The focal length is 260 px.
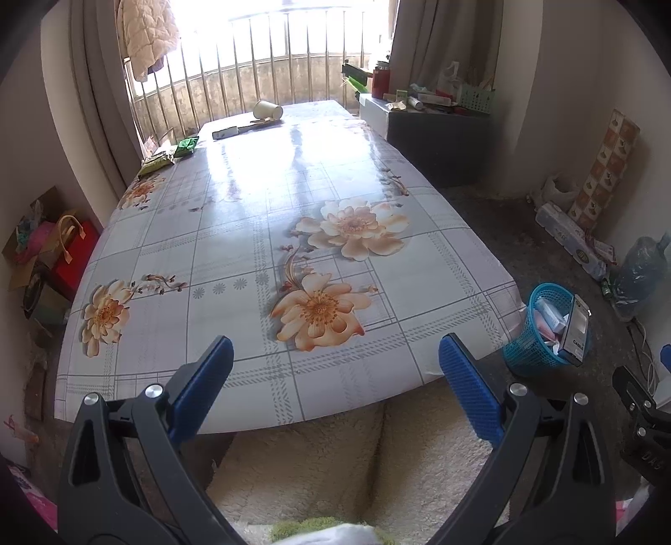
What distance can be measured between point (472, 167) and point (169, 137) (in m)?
2.27

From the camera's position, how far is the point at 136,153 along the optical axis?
906mm

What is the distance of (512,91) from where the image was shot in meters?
0.81

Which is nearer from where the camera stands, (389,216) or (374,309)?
(374,309)

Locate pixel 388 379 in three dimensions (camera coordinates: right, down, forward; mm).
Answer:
(42, 91, 192)

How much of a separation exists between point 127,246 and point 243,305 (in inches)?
9.78

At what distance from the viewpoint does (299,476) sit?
0.560 ft

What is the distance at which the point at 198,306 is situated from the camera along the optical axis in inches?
9.38

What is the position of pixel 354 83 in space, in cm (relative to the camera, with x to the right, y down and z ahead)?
(10.5, -110.2, 126.9)

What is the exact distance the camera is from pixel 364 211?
0.33m

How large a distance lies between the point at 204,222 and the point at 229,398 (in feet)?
0.81

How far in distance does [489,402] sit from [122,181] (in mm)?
1597

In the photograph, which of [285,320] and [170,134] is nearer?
[285,320]

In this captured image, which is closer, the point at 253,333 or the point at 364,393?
the point at 364,393

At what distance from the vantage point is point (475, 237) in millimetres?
298

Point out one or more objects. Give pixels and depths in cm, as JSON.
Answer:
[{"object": "flowered table", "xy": [235, 235], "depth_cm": 30.6}, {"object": "tipped paper cup", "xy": [267, 109], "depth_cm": 70.4}, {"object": "flat white-and-dark packet", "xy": [227, 132], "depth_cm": 58.6}]

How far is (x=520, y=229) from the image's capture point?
1018 mm

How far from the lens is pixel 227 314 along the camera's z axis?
0.766 ft
